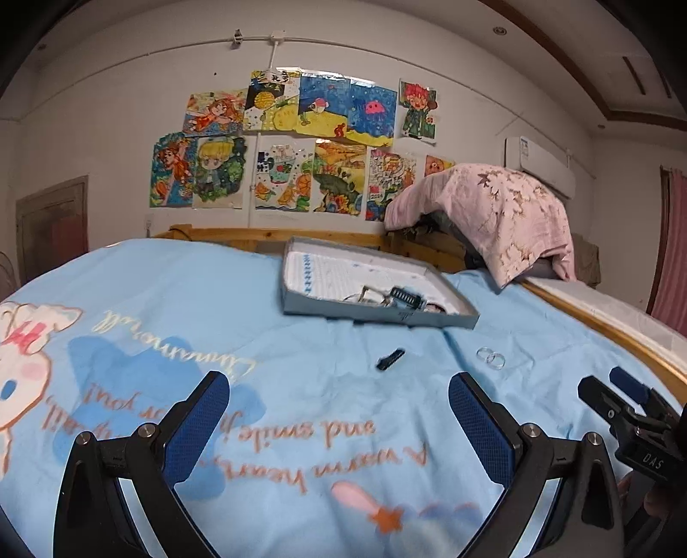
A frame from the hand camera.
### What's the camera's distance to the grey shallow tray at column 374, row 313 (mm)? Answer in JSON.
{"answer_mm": 391}

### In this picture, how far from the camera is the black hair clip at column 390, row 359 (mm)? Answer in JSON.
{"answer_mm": 337}

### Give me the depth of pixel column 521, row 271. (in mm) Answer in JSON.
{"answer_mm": 541}

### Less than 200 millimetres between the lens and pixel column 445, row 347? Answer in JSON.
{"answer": false}

